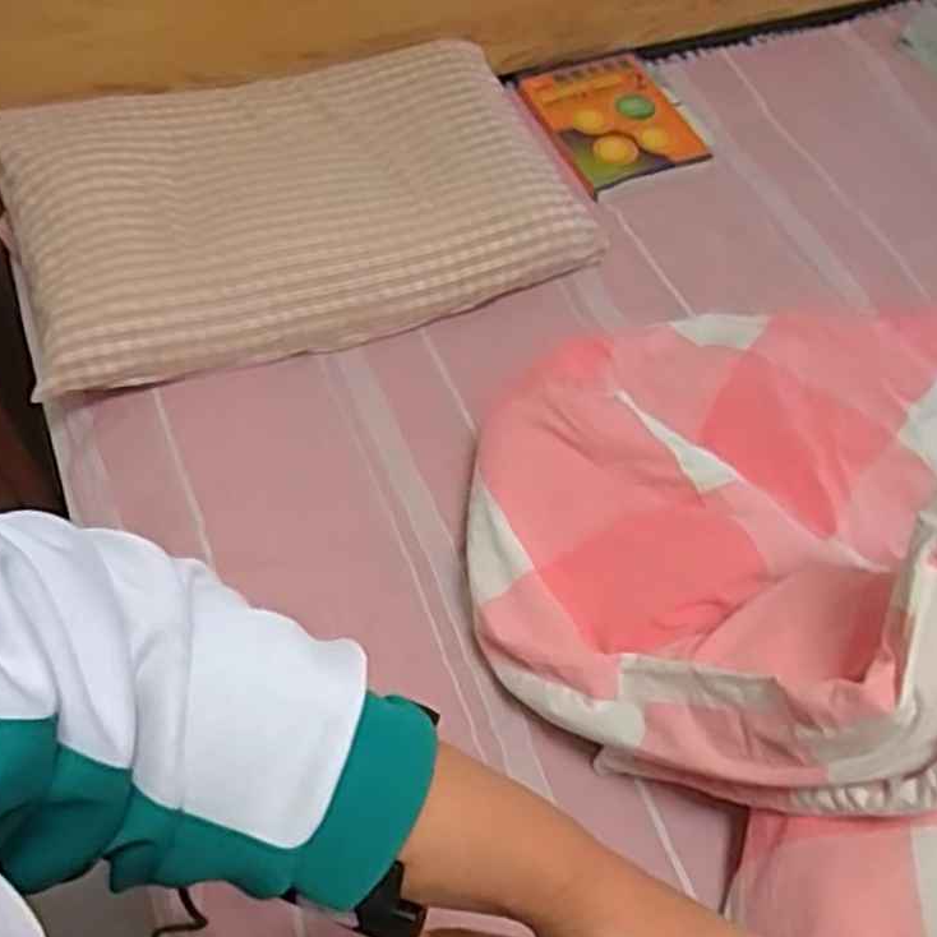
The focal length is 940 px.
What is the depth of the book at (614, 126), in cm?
136.2
